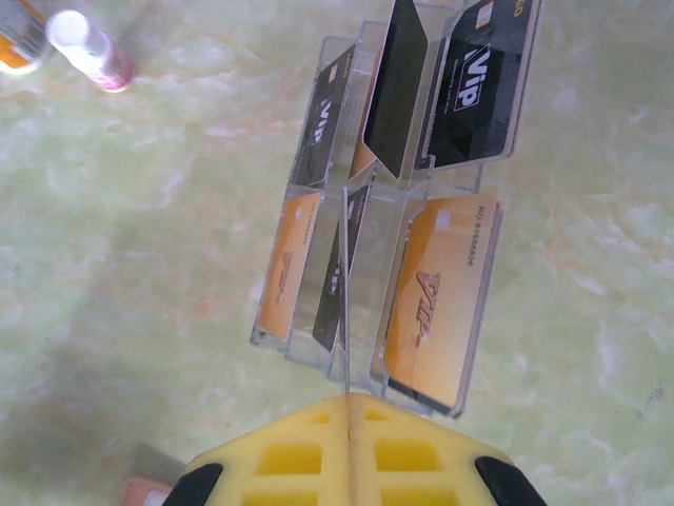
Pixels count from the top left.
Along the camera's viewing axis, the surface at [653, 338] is 10.6 inches out.
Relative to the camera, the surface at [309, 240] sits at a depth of 9.2 inches.
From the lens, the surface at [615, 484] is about 10.3 inches away.
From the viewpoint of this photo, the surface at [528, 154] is 11.1 inches away.
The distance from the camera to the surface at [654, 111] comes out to 11.1 inches.
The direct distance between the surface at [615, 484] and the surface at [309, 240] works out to 9.9 inches.
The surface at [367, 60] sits 10.6 inches from the camera.
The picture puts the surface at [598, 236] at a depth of 10.9 inches.
